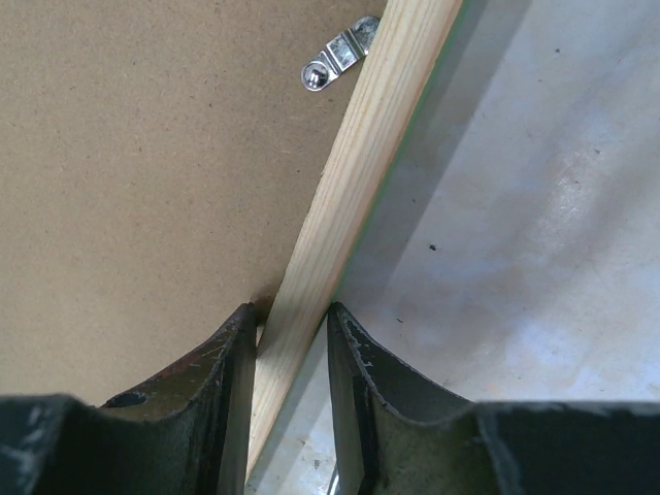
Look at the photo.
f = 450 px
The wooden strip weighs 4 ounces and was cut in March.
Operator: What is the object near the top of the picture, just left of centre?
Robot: It is a small, shiny metal clip with a rounded end.
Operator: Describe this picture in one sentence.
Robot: Two black gripper fingers are at either side of a pale wooden strip along the edge of a brown board, with a scuffed, pale surface to the right.
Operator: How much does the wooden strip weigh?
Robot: 4 ounces
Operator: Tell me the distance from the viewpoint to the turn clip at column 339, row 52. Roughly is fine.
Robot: around 113 mm
